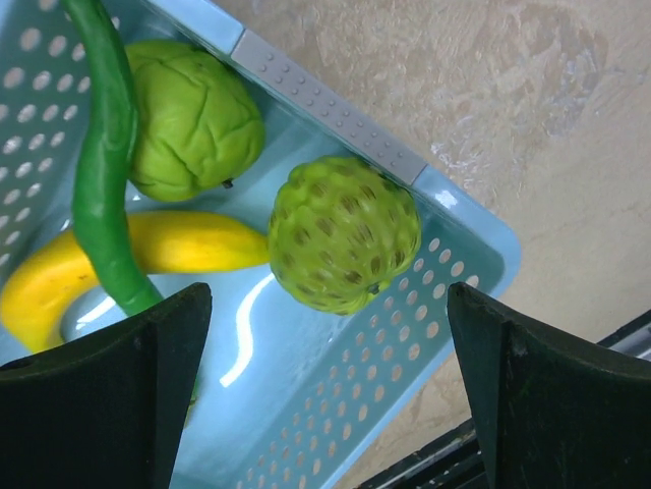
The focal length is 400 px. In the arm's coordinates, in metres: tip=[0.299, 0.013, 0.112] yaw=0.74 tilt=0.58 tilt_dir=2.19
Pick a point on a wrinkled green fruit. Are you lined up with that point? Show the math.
Wrinkled green fruit: pixel (344, 226)
Going straight down, the gripper lands at: (325, 271)
Error right in the image ≈ 0.008 m
Error up in the image ≈ 0.020 m
Image right, in the arm's axes = (cos(yaw), sin(yaw)) = (cos(0.74), sin(0.74)) = (0.738, 0.674)
Image up, in the arm's axes = (-sin(yaw), cos(yaw)) = (-0.674, 0.738)
Move = error right · image right + error up · image up = 0.008 · (0.738, 0.674) + 0.020 · (-0.674, 0.738) = (-0.008, 0.020) m
Goal = tip + move = (0.299, 0.013) + (-0.008, 0.020) = (0.291, 0.033) m
Length of the move = √((-0.008)² + 0.020²) = 0.022 m
Lined up (within 0.02 m)? 0.022 ≥ 0.02, so no
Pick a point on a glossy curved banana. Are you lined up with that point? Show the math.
Glossy curved banana: pixel (173, 241)
Going straight down, the gripper lands at: (325, 271)
Error right in the image ≈ -0.074 m
Error up in the image ≈ 0.003 m
Image right, in the arm's axes = (cos(yaw), sin(yaw)) = (cos(0.74), sin(0.74)) = (0.738, 0.674)
Image up, in the arm's axes = (-sin(yaw), cos(yaw)) = (-0.674, 0.738)
Move = error right · image right + error up · image up = -0.074 · (0.738, 0.674) + 0.003 · (-0.674, 0.738) = (-0.057, -0.048) m
Goal = tip + move = (0.299, 0.013) + (-0.057, -0.048) = (0.242, -0.035) m
Length of the move = √((-0.057)² + (-0.048)²) = 0.075 m
Lined up (within 0.02 m)? 0.075 ≥ 0.02, so no
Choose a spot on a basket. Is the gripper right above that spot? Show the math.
Basket: pixel (303, 384)
Going straight down, the gripper lands at: (325, 271)
Error right in the image ≈ -0.013 m
Error up in the image ≈ -0.110 m
Image right, in the arm's axes = (cos(yaw), sin(yaw)) = (cos(0.74), sin(0.74)) = (0.738, 0.674)
Image up, in the arm's axes = (-sin(yaw), cos(yaw)) = (-0.674, 0.738)
Move = error right · image right + error up · image up = -0.013 · (0.738, 0.674) + (-0.110) · (-0.674, 0.738) = (0.065, -0.090) m
Goal = tip + move = (0.299, 0.013) + (0.065, -0.090) = (0.364, -0.077) m
Length of the move = √(0.065² + (-0.090)²) = 0.111 m
Lined up (within 0.02 m)? 0.111 ≥ 0.02, so no
